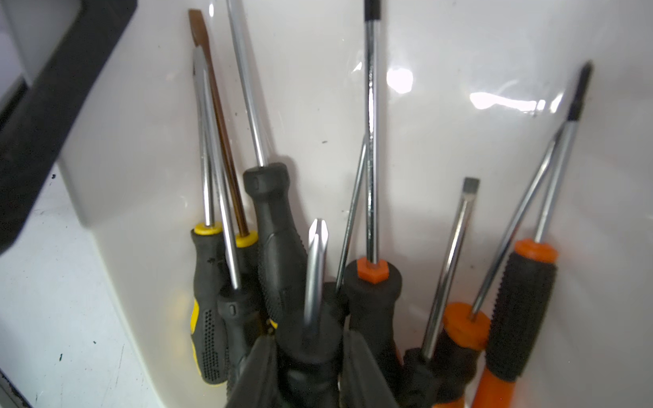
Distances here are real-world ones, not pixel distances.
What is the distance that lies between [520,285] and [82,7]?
0.487ft

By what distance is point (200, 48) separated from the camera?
4.14 inches

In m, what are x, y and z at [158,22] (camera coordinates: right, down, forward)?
(-0.061, -0.062, 0.092)

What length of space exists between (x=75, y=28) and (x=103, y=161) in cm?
3.6

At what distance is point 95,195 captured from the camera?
83mm

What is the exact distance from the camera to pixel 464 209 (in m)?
0.104

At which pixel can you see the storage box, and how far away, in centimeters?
(467,25), 8.9 centimeters

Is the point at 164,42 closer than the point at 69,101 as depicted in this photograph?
No

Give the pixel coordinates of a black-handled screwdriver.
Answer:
(314, 269)

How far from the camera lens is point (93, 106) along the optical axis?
7.7 cm

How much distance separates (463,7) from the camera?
89mm

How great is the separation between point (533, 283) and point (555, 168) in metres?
0.035

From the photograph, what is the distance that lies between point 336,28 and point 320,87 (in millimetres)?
20

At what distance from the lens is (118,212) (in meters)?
0.092

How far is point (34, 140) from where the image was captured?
6.0cm

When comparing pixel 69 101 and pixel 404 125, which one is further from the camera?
pixel 404 125

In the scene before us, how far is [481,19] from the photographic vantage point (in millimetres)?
88

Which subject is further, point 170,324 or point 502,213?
point 170,324

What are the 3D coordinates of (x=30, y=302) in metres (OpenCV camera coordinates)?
(-0.299, 0.092, 0.249)
